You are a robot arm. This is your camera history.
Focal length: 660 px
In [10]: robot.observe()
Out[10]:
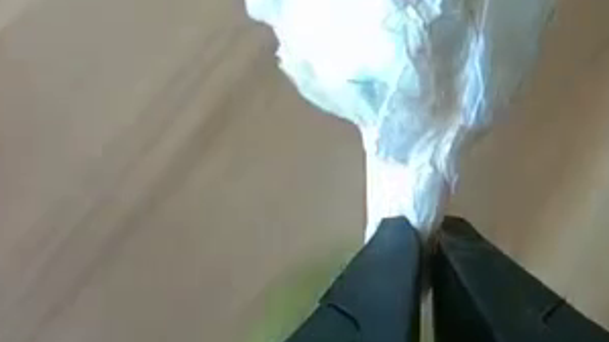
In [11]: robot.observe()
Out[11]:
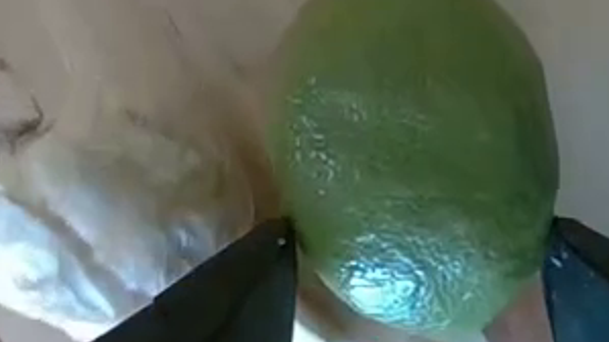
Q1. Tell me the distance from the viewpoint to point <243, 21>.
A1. 13.3 cm

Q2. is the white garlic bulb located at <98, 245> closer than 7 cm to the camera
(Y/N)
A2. N

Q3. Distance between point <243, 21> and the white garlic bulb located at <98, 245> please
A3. 5.5 cm

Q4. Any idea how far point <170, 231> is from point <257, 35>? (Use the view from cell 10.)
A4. 7.1 cm

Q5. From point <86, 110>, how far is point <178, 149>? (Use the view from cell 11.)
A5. 3.1 cm

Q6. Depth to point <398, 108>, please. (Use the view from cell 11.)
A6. 9.2 cm

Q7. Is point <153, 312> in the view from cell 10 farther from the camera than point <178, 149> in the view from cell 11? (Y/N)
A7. Y

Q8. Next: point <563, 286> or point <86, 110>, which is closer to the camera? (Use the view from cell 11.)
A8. point <563, 286>

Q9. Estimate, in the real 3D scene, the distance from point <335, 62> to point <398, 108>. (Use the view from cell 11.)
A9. 1.2 cm

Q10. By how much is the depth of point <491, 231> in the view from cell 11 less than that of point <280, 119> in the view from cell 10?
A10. 12.4 cm

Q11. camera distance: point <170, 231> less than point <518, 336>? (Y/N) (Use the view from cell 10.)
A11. N

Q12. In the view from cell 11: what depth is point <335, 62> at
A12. 9.5 cm

